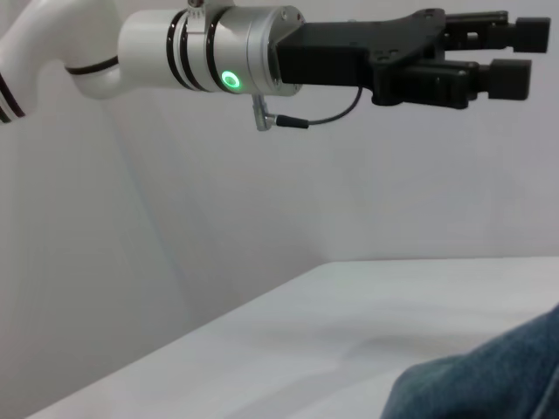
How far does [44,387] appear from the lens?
1.221m

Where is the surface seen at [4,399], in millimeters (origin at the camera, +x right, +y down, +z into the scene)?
(-633, 426, 1202)

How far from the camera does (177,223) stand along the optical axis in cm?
124.8

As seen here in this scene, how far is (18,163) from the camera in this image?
3.750 feet

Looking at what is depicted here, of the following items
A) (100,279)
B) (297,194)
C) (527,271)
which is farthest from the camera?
(100,279)

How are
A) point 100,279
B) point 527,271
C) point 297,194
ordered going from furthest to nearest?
point 100,279, point 297,194, point 527,271

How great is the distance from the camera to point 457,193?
664 mm

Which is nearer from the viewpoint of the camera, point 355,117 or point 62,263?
point 355,117

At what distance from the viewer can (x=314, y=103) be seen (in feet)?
2.548

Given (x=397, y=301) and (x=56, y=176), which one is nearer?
(x=397, y=301)

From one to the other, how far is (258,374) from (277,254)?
454mm

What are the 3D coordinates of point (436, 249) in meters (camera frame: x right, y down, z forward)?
(0.206, 0.053, 0.726)

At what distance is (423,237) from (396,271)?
0.198 feet

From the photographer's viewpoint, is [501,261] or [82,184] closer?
[501,261]

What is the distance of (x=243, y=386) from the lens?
551 mm

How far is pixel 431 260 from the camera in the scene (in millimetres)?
731

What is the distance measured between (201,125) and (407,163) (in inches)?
17.94

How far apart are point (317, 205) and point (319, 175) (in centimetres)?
5.8

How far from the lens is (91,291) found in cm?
122.6

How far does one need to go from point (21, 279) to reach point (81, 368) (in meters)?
0.250

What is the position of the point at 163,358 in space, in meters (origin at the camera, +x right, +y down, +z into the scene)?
(-0.175, 0.213, 0.766)

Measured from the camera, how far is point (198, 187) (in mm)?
1115

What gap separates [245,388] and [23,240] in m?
0.825
